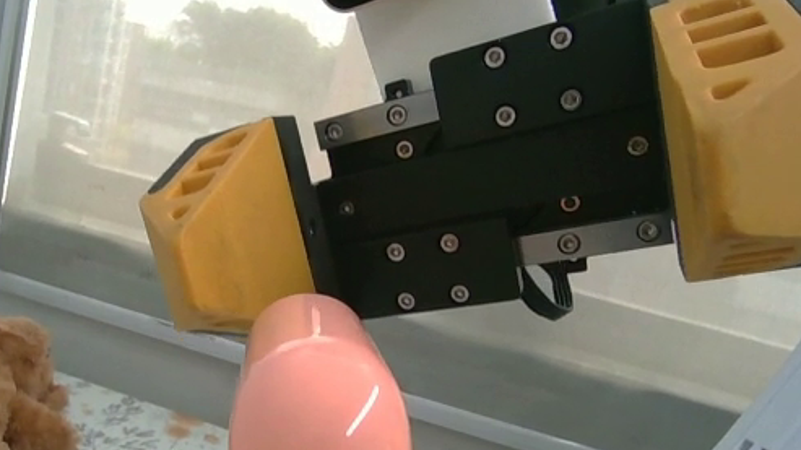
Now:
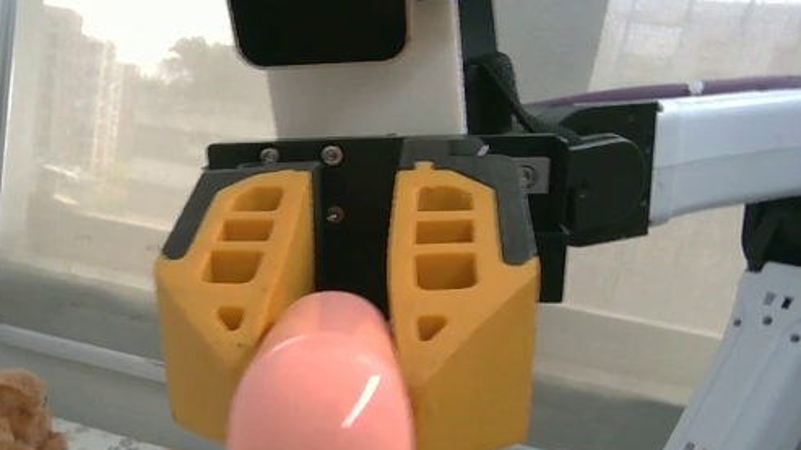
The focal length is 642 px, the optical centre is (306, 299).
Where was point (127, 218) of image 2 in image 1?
[141, 171]
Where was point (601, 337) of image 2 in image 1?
[622, 325]
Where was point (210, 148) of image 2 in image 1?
moved
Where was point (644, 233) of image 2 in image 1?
moved
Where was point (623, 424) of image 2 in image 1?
[636, 416]
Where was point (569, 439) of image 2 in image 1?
[579, 427]
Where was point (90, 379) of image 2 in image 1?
[92, 334]
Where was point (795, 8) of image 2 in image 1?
out of view
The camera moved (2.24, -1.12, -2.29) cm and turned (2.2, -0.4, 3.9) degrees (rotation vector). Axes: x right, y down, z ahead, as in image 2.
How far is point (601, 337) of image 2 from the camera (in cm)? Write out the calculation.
Match in image 1: (622, 325)
Lens distortion: small
Without the rotation = (622, 325) rotated by (-2.2, 0.4, -3.9) degrees = (630, 328)
Disparity in x = 630 - 601 = 29 px
Pixels from centre = 630 - 306 = 324 px
Depth = (focal length * move right - pixels from centre * move ahead) / disparity = (642 * 2.24 - 324 * (-2.29)) / 29 = (1438.08 - (-741.96)) / 29 = 2180.04 / 29 = 75.2 cm
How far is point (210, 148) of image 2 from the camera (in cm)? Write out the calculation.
Match in image 1: it moved, so can't triangulate
Estimated depth ≈ 16.5 cm
